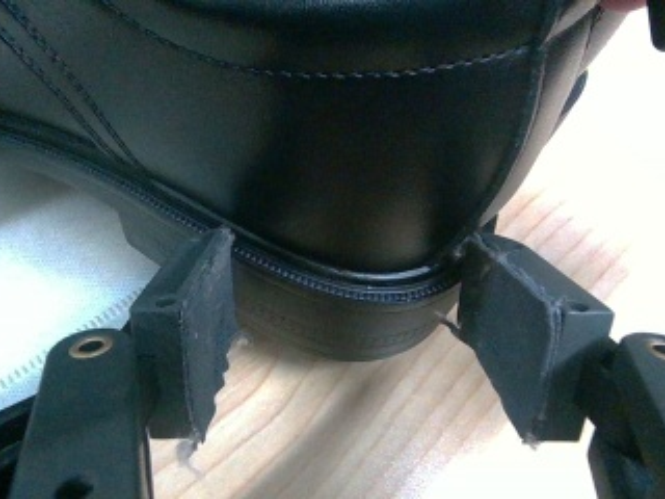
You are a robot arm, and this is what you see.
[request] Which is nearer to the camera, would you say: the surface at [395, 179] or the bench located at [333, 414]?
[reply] The surface at [395, 179] and the bench located at [333, 414] differ in depth, and the closer of them is the surface at [395, 179].
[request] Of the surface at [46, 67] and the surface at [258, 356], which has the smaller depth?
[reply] Comparing the surface at [46, 67] and the surface at [258, 356], the smaller distance from the camera belongs to the surface at [46, 67].
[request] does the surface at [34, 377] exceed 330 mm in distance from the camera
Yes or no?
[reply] No
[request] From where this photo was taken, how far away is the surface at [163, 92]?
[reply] The surface at [163, 92] lies at roughly 77 mm from the camera.
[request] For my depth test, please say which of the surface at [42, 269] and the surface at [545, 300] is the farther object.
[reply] For the surface at [42, 269] versus the surface at [545, 300], the deeper object is the surface at [42, 269].
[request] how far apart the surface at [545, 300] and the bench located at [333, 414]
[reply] The direct distance between the surface at [545, 300] and the bench located at [333, 414] works out to 86 mm.
